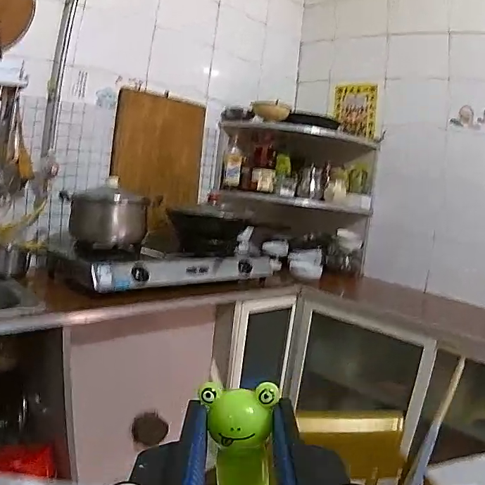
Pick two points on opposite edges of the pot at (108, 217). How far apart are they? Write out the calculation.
Actual span ≈ 18.5 cm
Edges: (109, 184), (109, 247)
Span in the image = 247 - 184 = 63 px
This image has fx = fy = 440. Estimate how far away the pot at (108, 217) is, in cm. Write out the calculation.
Depth = focal length * actual span / span in the image = 440 * 18.5 / 63 = 129.2 cm
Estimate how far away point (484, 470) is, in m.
0.49
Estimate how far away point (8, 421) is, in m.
1.26
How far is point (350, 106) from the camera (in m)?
1.97
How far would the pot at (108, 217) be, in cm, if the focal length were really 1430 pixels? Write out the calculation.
Depth = focal length * actual span / span in the image = 1430 * 18.5 / 63 = 419.9 cm
